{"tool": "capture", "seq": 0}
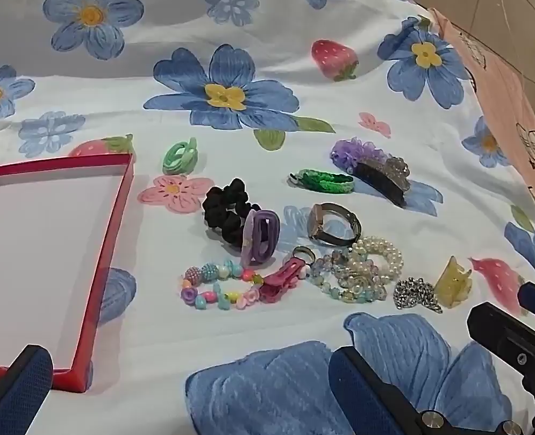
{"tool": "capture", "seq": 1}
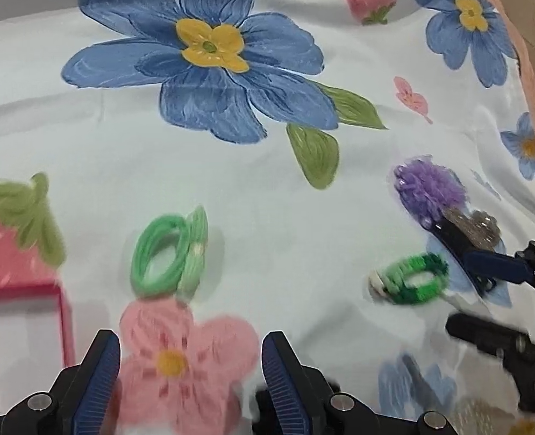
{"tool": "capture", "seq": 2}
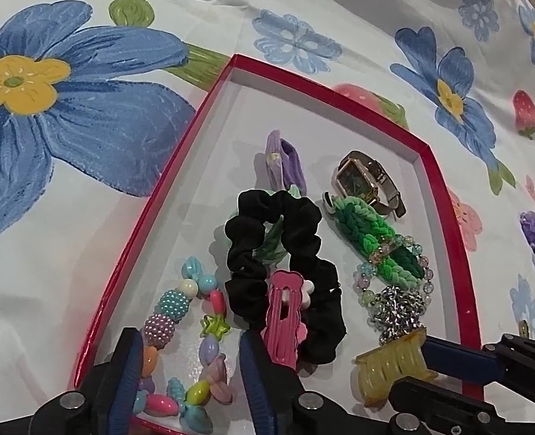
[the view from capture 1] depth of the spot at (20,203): 6.1 inches
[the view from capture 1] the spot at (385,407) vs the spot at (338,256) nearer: The spot at (385,407)
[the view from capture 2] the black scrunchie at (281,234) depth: 6.2 inches
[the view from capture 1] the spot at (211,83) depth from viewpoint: 10.8 inches
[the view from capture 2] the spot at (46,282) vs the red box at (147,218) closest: The spot at (46,282)
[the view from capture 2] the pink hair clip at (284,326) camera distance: 5.2 inches
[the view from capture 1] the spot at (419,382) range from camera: 7.6 inches
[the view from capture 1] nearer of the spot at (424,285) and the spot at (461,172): The spot at (424,285)
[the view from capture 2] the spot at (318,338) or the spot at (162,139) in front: The spot at (318,338)
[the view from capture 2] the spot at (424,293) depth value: 8.1 inches
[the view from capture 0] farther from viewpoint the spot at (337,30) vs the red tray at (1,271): The spot at (337,30)
